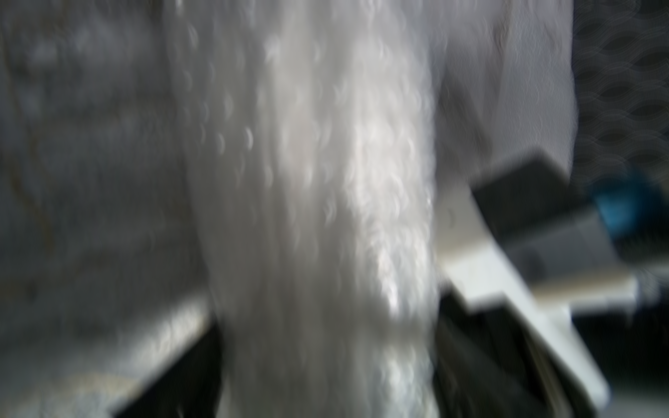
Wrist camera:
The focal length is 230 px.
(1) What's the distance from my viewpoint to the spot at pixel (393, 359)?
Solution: approximately 7.4 cm
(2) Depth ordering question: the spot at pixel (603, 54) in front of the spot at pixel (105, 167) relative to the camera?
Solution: no
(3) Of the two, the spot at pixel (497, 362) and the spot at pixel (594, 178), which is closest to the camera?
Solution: the spot at pixel (497, 362)
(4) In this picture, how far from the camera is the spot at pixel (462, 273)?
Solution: approximately 8.6 cm
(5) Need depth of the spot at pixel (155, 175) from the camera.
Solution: approximately 10.3 cm
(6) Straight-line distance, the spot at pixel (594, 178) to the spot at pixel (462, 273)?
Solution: approximately 68.8 cm
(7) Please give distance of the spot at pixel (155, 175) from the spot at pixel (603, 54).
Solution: approximately 77.4 cm
